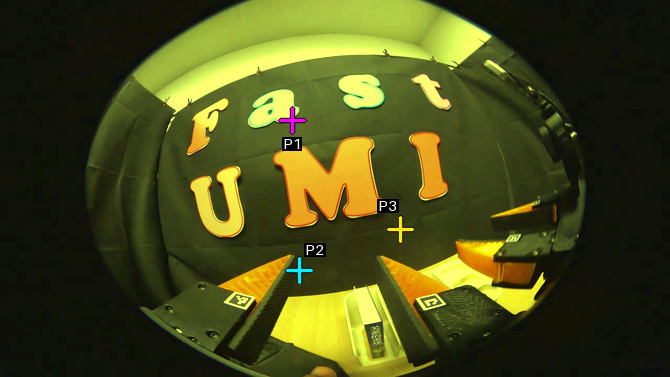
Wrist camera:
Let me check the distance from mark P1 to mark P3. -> 66.4 cm.
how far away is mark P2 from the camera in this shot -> 60.8 cm.
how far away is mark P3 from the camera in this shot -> 62.5 cm.
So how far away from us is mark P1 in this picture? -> 60.3 cm.
